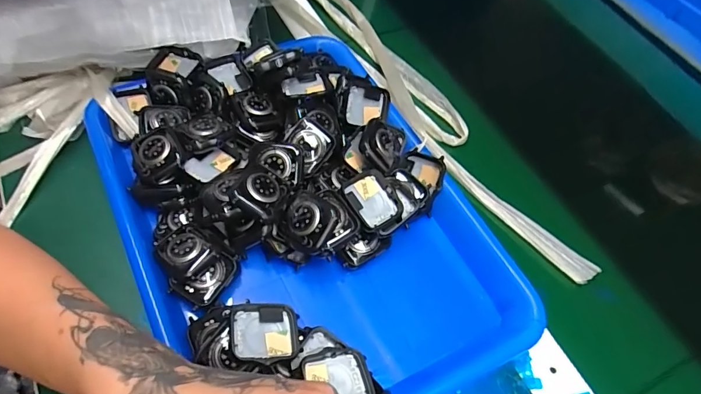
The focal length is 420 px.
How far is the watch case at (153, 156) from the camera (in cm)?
32.3
